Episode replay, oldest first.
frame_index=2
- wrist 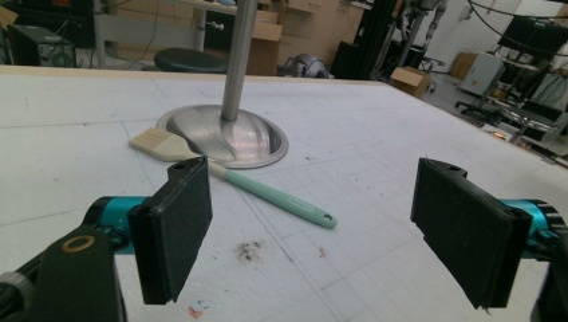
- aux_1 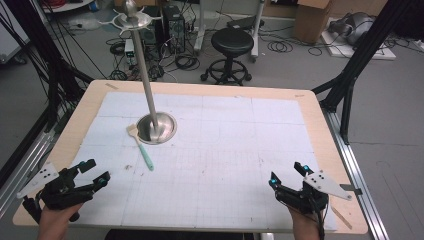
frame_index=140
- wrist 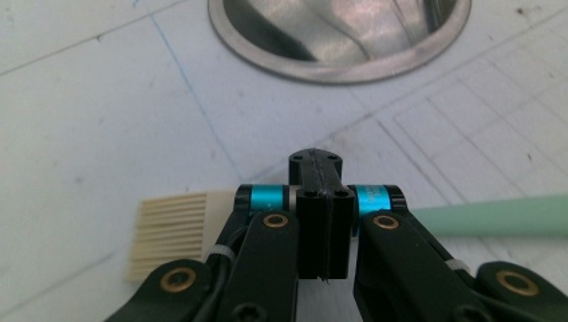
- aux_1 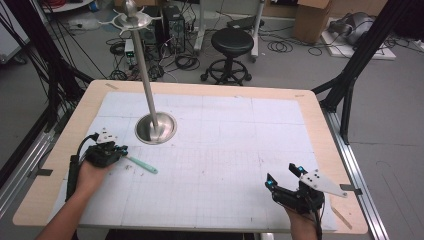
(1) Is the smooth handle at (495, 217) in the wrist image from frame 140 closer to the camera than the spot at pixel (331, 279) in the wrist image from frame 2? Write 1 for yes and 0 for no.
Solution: 1
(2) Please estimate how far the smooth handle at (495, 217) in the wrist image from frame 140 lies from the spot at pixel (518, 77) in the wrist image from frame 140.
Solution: 2.9 inches
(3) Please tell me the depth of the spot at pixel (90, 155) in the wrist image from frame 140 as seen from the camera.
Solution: 5.2 inches
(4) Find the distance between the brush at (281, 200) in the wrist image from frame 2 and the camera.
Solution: 10.0 inches
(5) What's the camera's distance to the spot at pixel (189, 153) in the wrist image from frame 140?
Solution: 5.1 inches
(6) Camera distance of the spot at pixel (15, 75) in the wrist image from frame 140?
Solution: 6.3 inches
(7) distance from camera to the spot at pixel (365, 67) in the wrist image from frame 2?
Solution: 62.8 inches
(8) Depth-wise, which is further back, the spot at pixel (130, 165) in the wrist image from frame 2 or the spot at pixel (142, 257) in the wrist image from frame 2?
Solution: The spot at pixel (130, 165) in the wrist image from frame 2
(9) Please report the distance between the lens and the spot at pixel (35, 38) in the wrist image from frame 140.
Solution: 6.8 inches
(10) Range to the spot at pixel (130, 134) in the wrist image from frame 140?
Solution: 5.4 inches
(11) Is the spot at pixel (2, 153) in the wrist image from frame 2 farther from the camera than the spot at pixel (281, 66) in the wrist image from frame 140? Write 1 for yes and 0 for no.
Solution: 1
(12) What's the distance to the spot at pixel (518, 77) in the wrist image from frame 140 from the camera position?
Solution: 5.3 inches
